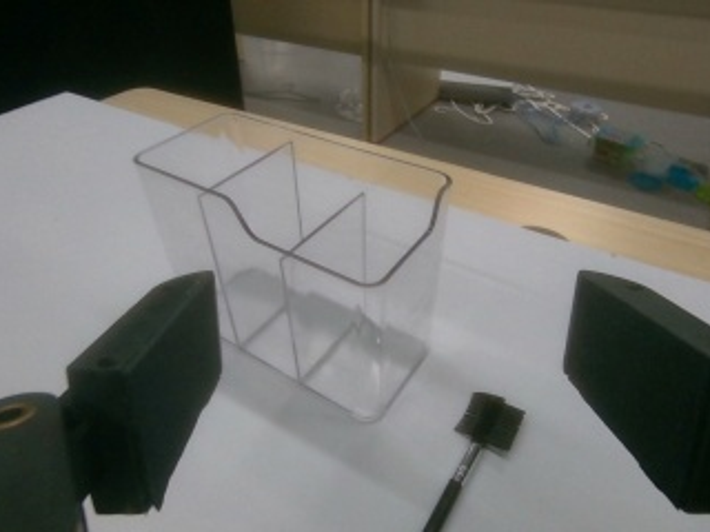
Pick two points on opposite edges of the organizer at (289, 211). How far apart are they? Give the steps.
Real span ≈ 11.1 cm
Opposite edges: (252, 352), (316, 135)
Span in pixels = sqrt((316 - 252)^2 + (352 - 135)^2) = 226 px
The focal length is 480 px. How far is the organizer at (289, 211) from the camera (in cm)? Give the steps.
Depth = focal length * real span / span in pixels = 480 * 11.1 / 226 = 23.6 cm
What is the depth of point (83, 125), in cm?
48.7
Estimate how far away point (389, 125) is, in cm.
194.5
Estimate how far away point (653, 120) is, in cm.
186.7
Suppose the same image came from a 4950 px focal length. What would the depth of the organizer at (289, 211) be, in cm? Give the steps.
Depth = focal length * real span / span in pixels = 4950 * 11.1 / 226 = 243.1 cm
